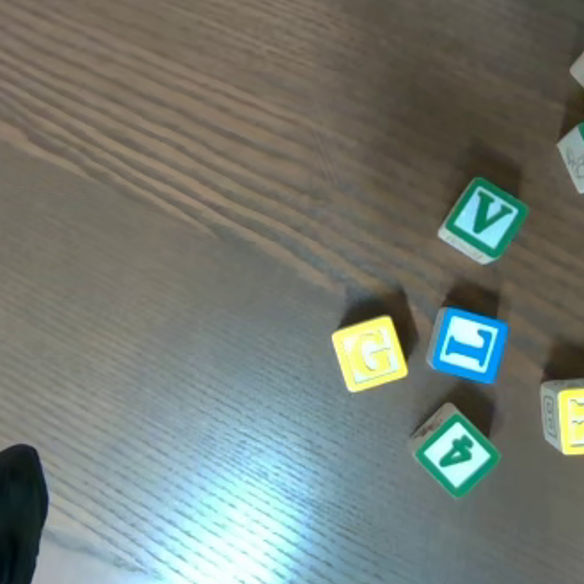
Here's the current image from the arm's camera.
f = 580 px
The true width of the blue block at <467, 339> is 0.032 m.
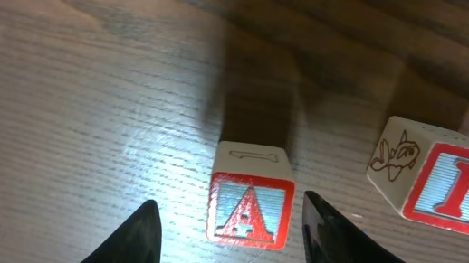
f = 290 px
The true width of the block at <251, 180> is 0.029 m.
